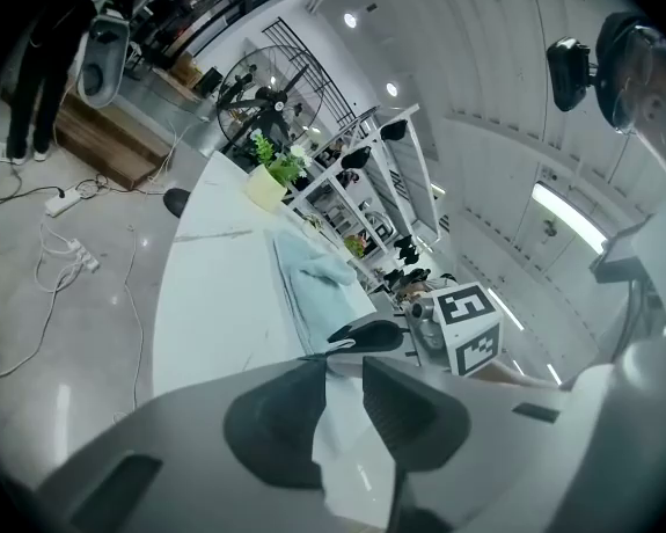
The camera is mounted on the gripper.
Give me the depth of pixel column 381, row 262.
Its depth is about 119.2 in.

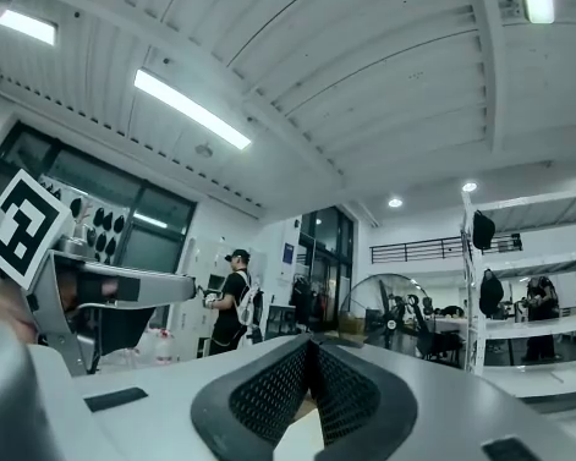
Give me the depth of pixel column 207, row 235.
Its depth is about 118.7 in.

